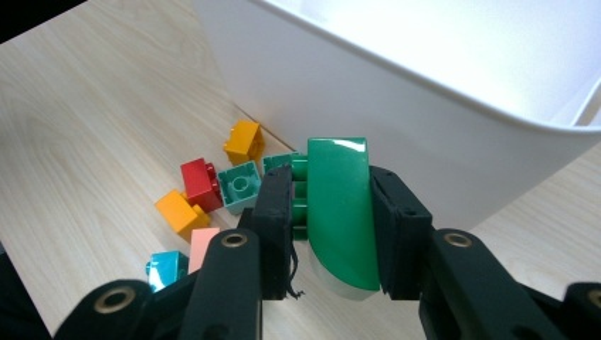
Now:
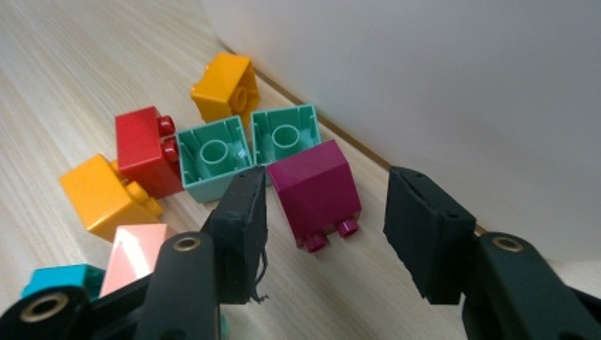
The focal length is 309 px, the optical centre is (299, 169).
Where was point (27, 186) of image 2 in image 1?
[122, 209]
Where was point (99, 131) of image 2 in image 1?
[162, 170]
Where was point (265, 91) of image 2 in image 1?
[268, 139]
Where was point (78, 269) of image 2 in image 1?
[175, 254]
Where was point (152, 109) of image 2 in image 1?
[202, 159]
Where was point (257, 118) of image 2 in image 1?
[265, 161]
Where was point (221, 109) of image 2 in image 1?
[243, 157]
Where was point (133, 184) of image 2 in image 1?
[196, 206]
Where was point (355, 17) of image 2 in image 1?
[314, 117]
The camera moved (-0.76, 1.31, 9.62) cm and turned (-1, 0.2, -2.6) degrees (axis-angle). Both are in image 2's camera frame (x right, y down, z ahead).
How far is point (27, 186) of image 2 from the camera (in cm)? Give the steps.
In image 1: (122, 209)
Lens distortion: small
With the camera's turn undone = (122, 209) rotated by (1, -0.2, 2.6) degrees = (119, 196)
Shift in x = 119 - 27 = 92 px
Pixels from centre = 119 - 299 = -180 px
Depth = (focal length * move right - pixels from centre * move ahead) / shift = (309 * (-0.76) - (-180) * 9.62) / 92 = (-234.84 - (-1731.6)) / 92 = 1496.76 / 92 = 16.3 cm
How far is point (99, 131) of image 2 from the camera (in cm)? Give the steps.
In image 1: (162, 170)
Lens distortion: small
With the camera's turn undone = (162, 170) rotated by (1, -0.2, 2.6) degrees = (161, 158)
Shift in x = 161 - 99 = 62 px
Pixels from centre = 161 - 299 = -138 px
Depth = (focal length * move right - pixels from centre * move ahead) / shift = (309 * (-0.76) - (-138) * 9.62) / 62 = (-234.84 - (-1327.56)) / 62 = 1092.72 / 62 = 17.6 cm
